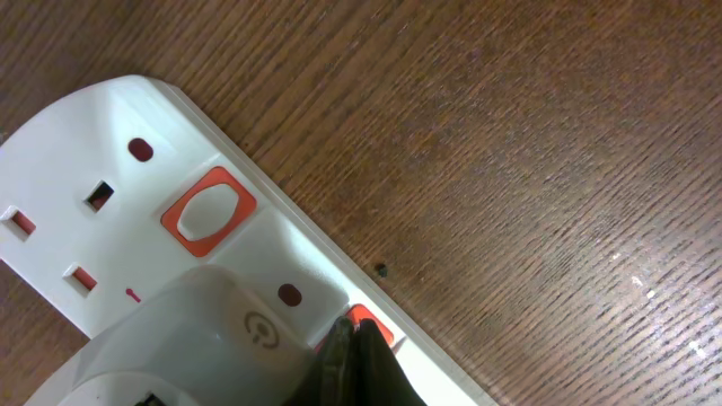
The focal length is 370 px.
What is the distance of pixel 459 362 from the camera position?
131mm

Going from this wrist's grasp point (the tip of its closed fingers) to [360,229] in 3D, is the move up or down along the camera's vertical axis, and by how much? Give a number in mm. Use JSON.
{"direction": "up", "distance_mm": 25}

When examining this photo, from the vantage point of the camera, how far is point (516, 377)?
0.426 ft

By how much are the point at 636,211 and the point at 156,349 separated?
0.471 feet

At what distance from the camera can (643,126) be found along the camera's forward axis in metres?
0.117

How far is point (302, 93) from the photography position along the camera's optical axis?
0.401ft

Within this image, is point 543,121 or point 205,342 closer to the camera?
point 205,342

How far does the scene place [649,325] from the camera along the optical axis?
125 mm

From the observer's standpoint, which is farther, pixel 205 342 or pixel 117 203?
pixel 117 203

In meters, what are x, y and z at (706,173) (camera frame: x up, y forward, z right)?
(0.009, 0.118, 0.113)

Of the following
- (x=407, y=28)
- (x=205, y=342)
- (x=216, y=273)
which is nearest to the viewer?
(x=205, y=342)

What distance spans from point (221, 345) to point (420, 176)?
7.9 cm

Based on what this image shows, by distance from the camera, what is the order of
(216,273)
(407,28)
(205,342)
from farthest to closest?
(407,28) > (216,273) > (205,342)

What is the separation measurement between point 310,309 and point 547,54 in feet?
0.355

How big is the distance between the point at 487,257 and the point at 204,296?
9.0 centimetres

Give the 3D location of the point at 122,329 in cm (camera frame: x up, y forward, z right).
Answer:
(-2.7, 7.7, -5.0)

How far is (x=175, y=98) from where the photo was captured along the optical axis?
0.108 meters

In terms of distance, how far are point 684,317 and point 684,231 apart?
30 mm

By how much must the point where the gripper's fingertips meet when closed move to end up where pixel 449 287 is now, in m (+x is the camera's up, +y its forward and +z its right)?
(0.005, 0.033, 0.032)

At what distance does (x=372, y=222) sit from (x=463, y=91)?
52 millimetres

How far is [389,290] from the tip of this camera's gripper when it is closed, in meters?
0.036

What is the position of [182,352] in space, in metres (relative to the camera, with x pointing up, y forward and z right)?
(-0.030, 0.072, -0.035)

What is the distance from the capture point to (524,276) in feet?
0.410

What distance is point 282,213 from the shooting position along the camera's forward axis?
0.103 meters

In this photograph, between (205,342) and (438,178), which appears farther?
(438,178)

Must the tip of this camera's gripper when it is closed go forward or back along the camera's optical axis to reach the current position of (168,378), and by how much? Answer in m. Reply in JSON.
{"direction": "back", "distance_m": 0.026}

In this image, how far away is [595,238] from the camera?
122 mm
